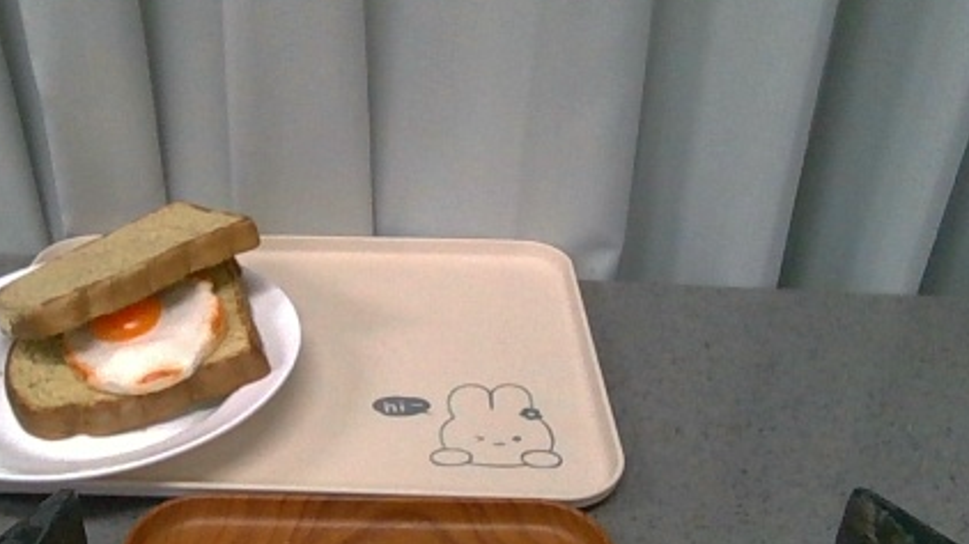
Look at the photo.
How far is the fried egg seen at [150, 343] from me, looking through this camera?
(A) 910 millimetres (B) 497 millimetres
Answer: (B) 497 millimetres
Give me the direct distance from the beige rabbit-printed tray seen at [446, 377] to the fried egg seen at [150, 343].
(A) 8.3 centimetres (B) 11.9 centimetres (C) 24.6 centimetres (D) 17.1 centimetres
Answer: (D) 17.1 centimetres
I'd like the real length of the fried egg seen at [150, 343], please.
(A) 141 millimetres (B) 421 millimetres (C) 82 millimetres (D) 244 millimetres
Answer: (C) 82 millimetres
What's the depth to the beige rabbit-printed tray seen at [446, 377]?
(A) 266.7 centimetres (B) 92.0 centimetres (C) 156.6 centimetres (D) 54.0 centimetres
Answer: (D) 54.0 centimetres
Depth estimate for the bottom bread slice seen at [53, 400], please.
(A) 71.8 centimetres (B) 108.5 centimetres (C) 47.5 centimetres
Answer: (C) 47.5 centimetres
